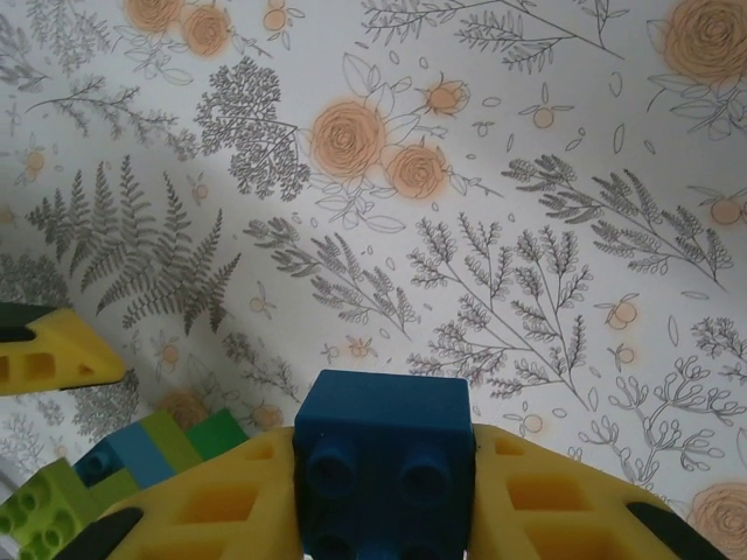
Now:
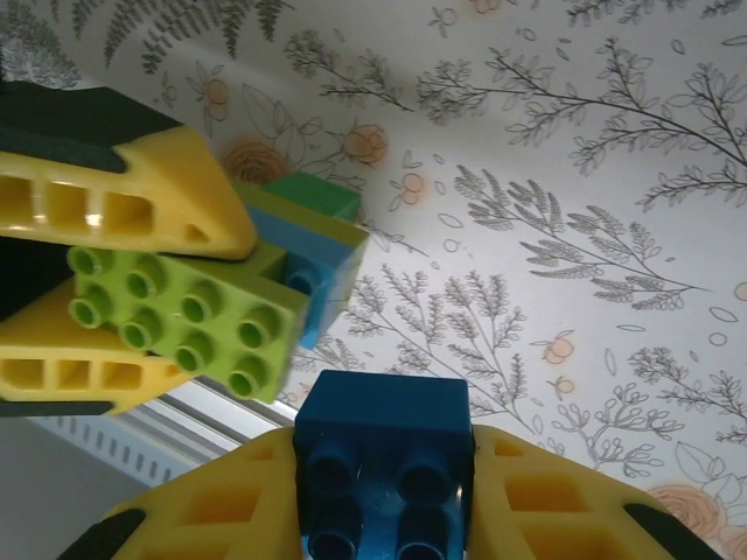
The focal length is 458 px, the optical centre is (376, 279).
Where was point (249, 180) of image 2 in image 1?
[179, 419]
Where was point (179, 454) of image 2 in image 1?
out of view
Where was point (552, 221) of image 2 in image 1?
hidden
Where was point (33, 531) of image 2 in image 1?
out of view
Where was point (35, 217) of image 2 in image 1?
out of view
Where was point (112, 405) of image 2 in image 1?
out of view
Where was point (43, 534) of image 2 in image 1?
out of view
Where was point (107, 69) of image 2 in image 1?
[96, 316]
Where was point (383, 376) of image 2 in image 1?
on the gripper
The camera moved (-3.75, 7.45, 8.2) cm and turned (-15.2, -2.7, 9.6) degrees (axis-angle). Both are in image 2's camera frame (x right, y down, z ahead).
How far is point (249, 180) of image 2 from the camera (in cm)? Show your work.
In image 1: (179, 419)
Lens distortion: small
Without the rotation = (179, 419) rotated by (15.2, 2.7, -9.6) degrees = (228, 319)
Parallax in y = 319 − 180 = 139 px
Pixels from centre = 319 − 279 = 40 px
Depth = (focal length × move down − pixels from centre × move ahead) / parallax = (458 × 7.45 − 40 × 8.2) / 139 = (3412.1 − 328) / 139 = 3084.1 / 139 = 22.2 cm
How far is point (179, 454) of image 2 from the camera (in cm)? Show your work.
In image 1: out of view, so can't triangulate
Depth ≈ 30.3 cm
